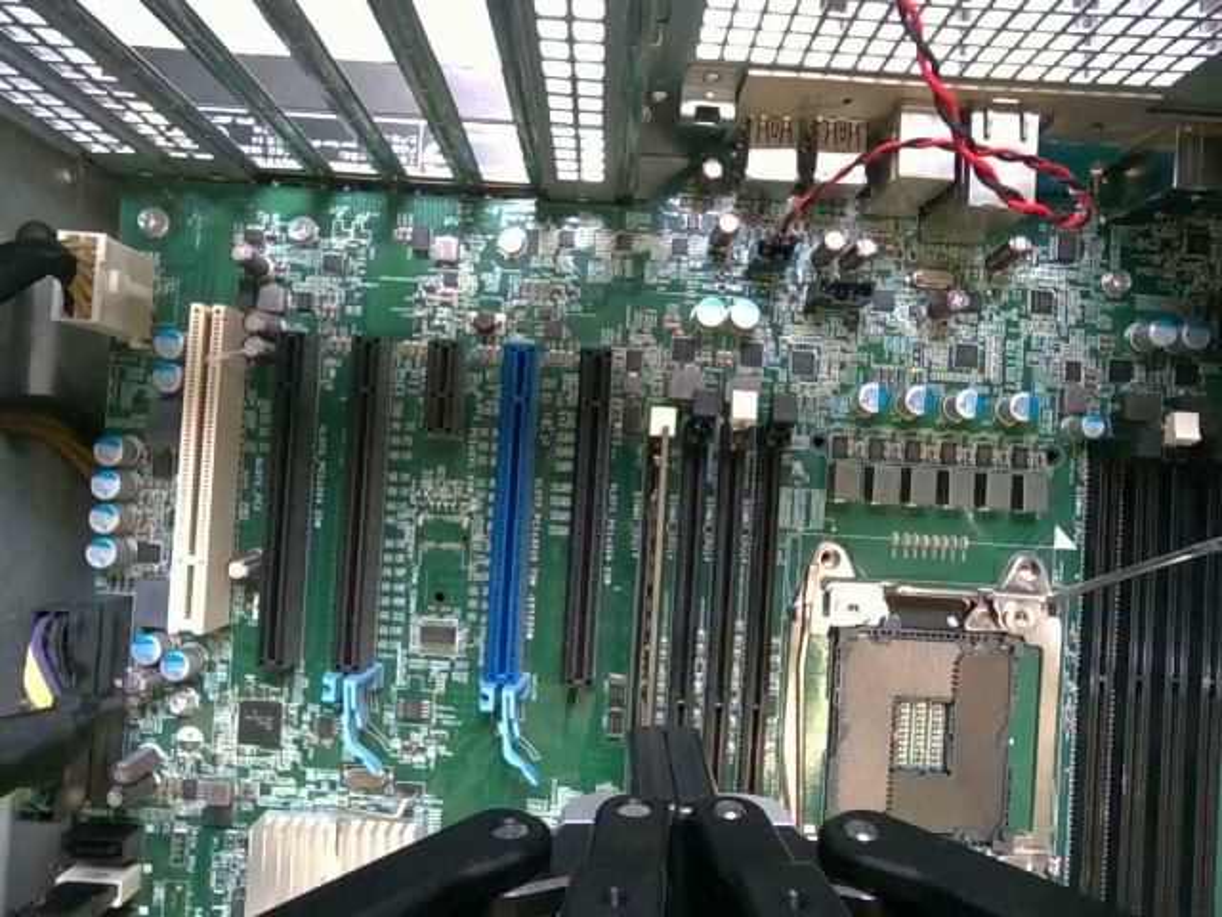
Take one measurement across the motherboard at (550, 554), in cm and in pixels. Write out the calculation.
Real span ≈ 27.2 cm
Edges: (92, 548), (1081, 563)
Apparent span = sqrt((1081 - 92)^2 + (563 - 548)^2) = 989 px
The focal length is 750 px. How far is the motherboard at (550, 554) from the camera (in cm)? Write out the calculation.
Depth = focal length * real span / apparent span = 750 * 27.2 / 989 = 20.6 cm
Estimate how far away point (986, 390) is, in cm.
21.1
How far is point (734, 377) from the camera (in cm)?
20.6
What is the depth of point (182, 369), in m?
0.20
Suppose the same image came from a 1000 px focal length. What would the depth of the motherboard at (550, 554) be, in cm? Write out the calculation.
Depth = focal length * real span / apparent span = 1000 * 27.2 / 989 = 27.5 cm
